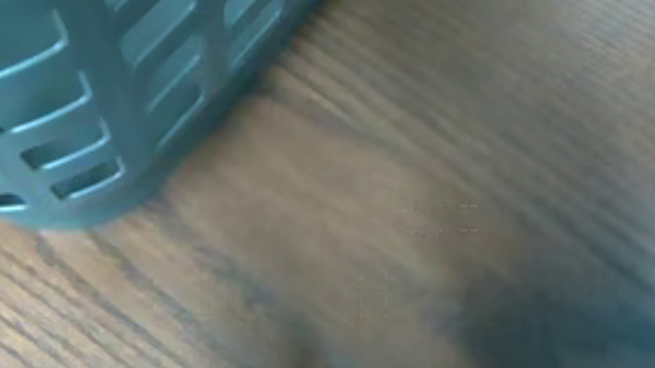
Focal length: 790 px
Depth check: is the spot at [476, 40] in front of the spot at [217, 54] from the camera's point of view?
Answer: nope
Depth check: is the spot at [54, 332] in front of the spot at [310, 18] from the camera's point of view?
Answer: yep
Camera distance of the spot at [213, 215]? Answer in a sentence.
Answer: The scene depth at the spot at [213, 215] is 25.3 centimetres.
Depth reading at the spot at [519, 96]? Answer in a sentence.
Answer: The estimated depth of the spot at [519, 96] from the camera is 27.3 centimetres.
Tell me the distance from the viewpoint to the spot at [415, 147]. Answer in a sentence.
Answer: The photo places the spot at [415, 147] at a depth of 26.4 centimetres.
